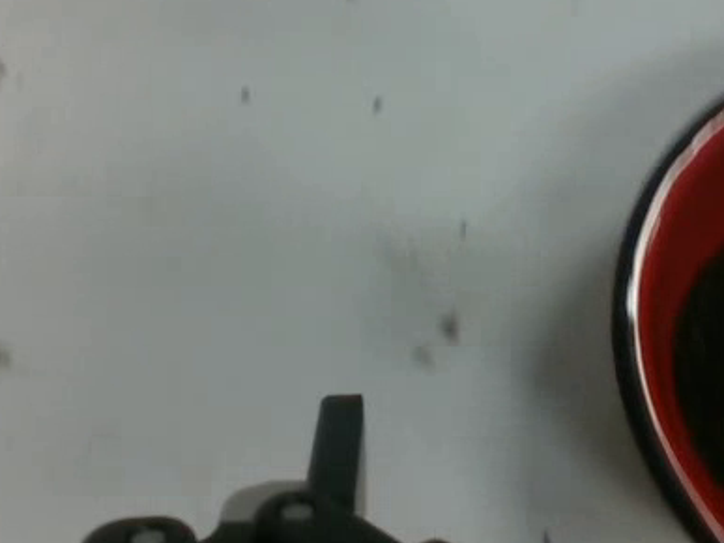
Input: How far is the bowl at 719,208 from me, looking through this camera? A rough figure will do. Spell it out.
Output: thirty-one centimetres
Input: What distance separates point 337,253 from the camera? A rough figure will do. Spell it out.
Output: thirty-four centimetres
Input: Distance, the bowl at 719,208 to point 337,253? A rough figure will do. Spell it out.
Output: eleven centimetres
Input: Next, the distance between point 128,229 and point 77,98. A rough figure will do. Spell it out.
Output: five centimetres
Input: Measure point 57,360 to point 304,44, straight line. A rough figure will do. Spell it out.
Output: thirteen centimetres
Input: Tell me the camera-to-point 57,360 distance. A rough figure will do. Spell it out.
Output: thirty-four centimetres
